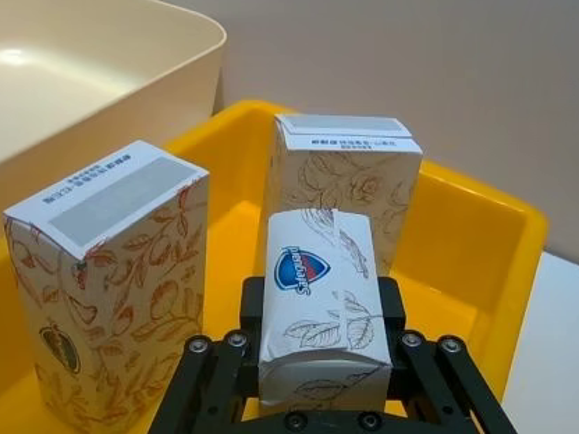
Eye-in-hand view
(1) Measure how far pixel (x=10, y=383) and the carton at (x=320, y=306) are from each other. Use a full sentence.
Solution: A string stretched from pixel (x=10, y=383) to the carton at (x=320, y=306) would measure 15 cm.
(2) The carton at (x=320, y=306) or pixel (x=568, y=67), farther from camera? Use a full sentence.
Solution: Measured from the camera, the farther of the carton at (x=320, y=306) and pixel (x=568, y=67) is pixel (x=568, y=67).
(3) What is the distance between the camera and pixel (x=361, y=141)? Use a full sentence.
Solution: Pixel (x=361, y=141) sits 23 cm from the camera.
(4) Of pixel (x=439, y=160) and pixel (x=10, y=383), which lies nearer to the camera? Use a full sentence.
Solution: Of pixel (x=439, y=160) and pixel (x=10, y=383), the camera is closer to pixel (x=10, y=383).
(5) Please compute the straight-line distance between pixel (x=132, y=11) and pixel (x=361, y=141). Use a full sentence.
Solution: Taking depth into account, pixel (x=132, y=11) and pixel (x=361, y=141) are 28 cm apart.
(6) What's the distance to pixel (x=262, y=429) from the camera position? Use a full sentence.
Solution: The camera sees pixel (x=262, y=429) at a depth of 12 cm.
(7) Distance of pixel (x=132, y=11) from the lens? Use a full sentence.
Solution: The camera sees pixel (x=132, y=11) at a depth of 43 cm.
